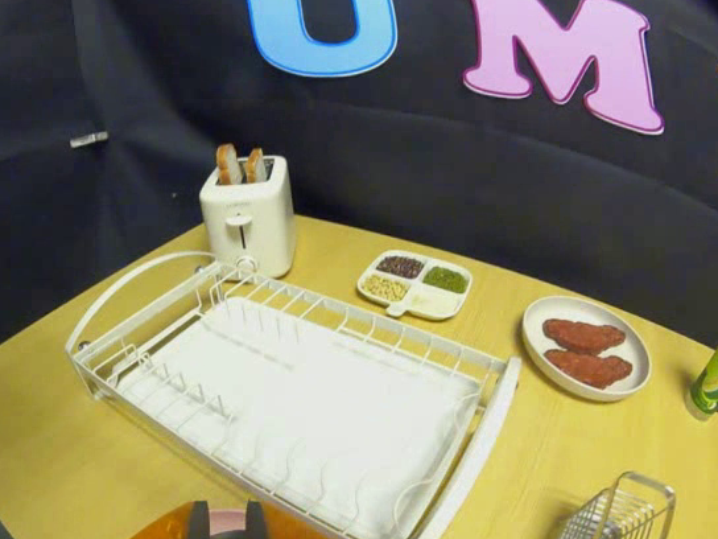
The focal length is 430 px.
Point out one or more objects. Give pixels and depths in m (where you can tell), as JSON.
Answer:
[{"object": "white wire dish rack", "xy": [300, 399]}, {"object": "wooden table", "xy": [25, 440], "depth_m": 0.328}, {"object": "divided snack dish", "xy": [416, 284], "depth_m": 0.641}, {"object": "white toaster", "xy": [250, 215], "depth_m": 0.576}]

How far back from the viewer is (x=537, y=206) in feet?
2.389

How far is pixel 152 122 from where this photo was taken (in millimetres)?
882

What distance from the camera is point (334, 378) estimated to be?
45.8 cm

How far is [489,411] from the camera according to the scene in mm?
272

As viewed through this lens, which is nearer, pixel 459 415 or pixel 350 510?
pixel 350 510

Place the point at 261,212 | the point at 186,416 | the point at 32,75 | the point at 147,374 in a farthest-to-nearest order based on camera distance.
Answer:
the point at 32,75
the point at 261,212
the point at 147,374
the point at 186,416

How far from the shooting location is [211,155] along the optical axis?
0.929 m

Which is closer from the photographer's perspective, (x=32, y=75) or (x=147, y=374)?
(x=147, y=374)

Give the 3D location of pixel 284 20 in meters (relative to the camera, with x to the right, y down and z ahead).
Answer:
(-0.092, -0.548, 0.688)

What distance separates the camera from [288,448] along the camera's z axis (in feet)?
1.208

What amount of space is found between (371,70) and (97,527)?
843mm

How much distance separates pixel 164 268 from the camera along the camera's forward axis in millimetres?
677

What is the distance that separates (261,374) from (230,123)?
664 mm

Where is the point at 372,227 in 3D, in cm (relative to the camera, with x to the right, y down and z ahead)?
(3.1, -9.7, 88.3)

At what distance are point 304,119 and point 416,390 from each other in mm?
619

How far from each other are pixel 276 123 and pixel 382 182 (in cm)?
25.0

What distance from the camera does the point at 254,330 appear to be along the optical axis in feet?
1.719
